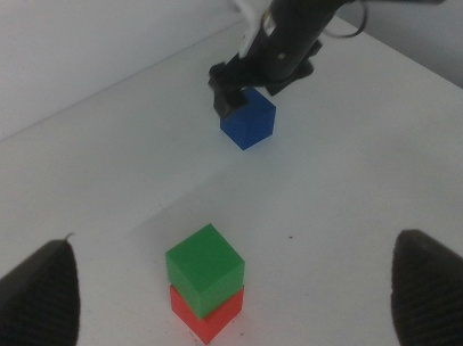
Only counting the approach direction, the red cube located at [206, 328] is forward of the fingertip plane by 275 mm.
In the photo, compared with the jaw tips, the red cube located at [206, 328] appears lower.
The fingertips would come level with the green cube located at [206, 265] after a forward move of 262 mm.
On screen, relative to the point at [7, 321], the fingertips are higher.
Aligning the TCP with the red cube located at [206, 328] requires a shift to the left.
